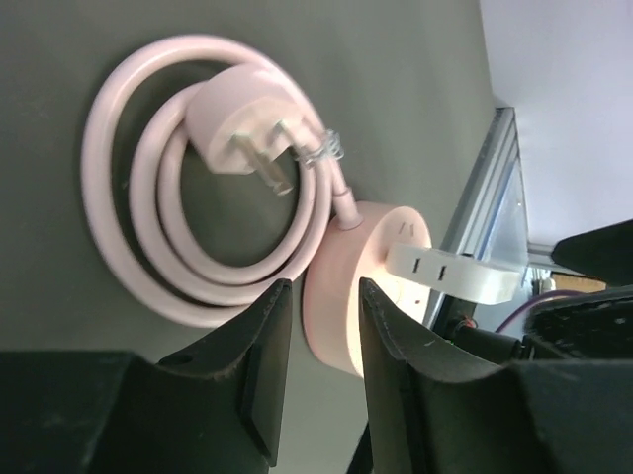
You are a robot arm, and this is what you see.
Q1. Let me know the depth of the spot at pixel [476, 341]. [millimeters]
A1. Approximately 342 millimeters.

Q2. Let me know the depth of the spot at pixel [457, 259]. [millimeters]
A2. Approximately 173 millimeters.

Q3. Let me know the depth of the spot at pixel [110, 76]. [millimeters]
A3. Approximately 110 millimeters.

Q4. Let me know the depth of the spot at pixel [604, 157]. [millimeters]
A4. Approximately 480 millimeters.

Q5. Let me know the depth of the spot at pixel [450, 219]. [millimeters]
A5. Approximately 361 millimeters.

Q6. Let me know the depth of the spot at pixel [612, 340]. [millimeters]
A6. Approximately 121 millimeters.

